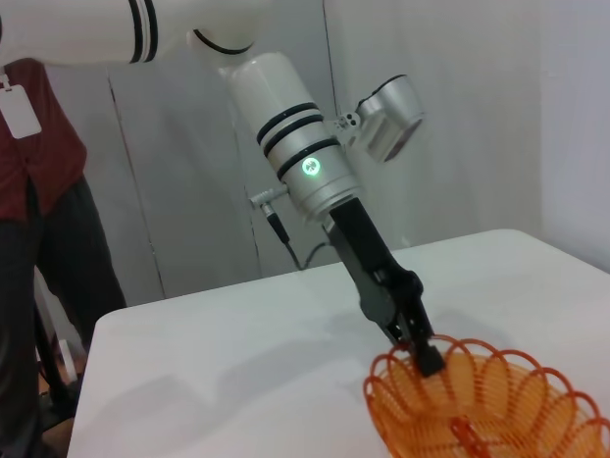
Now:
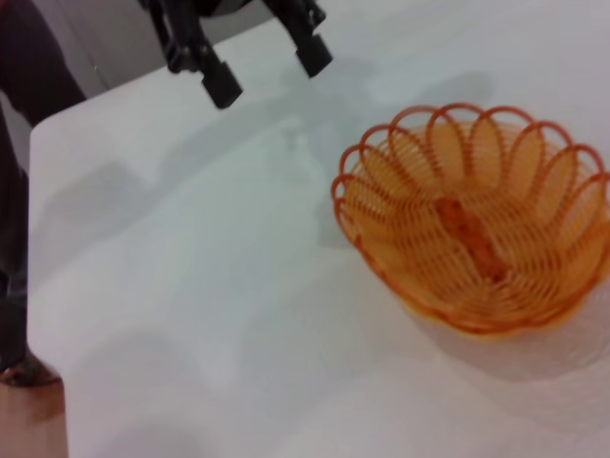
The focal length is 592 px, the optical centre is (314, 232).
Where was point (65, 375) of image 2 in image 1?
out of view
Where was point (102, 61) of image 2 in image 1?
[160, 255]
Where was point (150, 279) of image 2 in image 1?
out of view
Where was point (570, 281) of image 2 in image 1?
out of view
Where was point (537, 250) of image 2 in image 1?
out of view
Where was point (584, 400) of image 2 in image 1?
out of view
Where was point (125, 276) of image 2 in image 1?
out of view
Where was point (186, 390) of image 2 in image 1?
out of view
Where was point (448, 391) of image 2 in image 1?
out of view
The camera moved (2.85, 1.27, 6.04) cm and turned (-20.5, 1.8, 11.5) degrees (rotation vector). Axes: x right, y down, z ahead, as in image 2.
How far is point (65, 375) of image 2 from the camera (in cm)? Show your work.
In image 1: out of view, so can't triangulate
Depth ≈ 38.7 cm
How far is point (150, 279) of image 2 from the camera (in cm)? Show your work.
In image 1: out of view, so can't triangulate
Depth ≈ 43.7 cm
